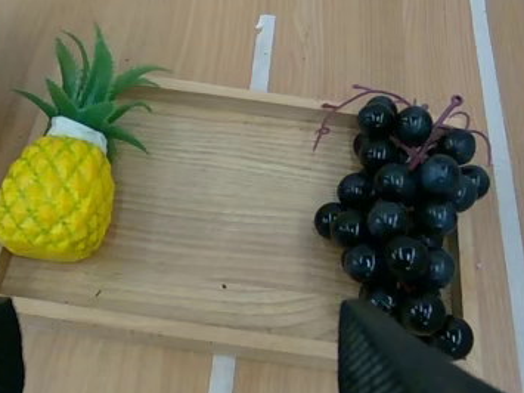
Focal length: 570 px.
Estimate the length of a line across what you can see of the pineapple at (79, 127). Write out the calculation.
Physical size ~ 12.8 cm
Edges: (51, 259), (101, 32)
Size in the image = sqrt((101 - 51)**2 + (259 - 32)**2) = 232 px
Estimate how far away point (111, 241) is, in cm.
32.4
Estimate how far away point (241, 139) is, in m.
0.363
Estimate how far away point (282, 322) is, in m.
0.306
